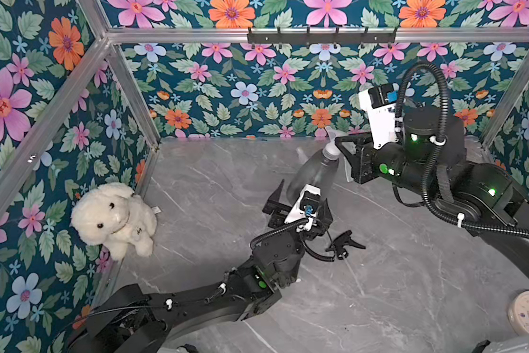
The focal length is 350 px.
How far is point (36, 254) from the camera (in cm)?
74.4
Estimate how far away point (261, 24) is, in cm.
94.6
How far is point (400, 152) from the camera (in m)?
0.51
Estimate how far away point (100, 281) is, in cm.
95.7
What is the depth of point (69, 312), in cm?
84.0
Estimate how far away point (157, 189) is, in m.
1.11
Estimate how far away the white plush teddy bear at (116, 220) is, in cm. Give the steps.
True size ≈ 22.4 cm
Edge pixels: (79, 195), (153, 244)
Apparent size = √((153 − 79)² + (244 − 195)²) = 89 px
Depth = focal length × true size ÷ apparent size = 350 × 22.4 ÷ 89 = 88.1 cm
